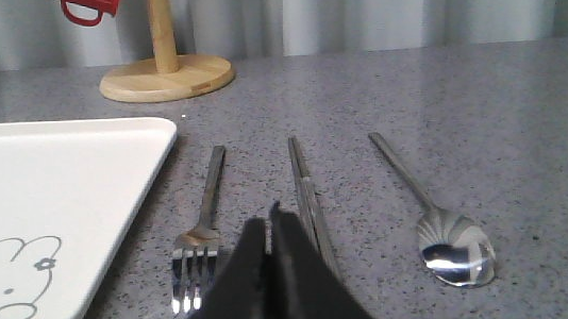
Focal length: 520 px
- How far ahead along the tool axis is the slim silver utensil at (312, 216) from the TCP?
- 0.175 meters.
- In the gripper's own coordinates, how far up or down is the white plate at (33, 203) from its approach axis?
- 0.111 meters down.
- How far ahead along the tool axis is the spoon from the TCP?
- 0.129 meters.
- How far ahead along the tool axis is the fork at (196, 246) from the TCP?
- 0.128 meters.
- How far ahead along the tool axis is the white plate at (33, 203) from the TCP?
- 0.210 meters.
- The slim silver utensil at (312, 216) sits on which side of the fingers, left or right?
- Right.
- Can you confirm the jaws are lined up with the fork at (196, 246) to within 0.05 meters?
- No.
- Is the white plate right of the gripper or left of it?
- Left.
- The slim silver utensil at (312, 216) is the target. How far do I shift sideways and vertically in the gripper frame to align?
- 0.025 meters right and 0.099 meters down.
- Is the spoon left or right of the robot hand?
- Right.
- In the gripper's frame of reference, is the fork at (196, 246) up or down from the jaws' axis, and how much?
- 0.087 meters down.
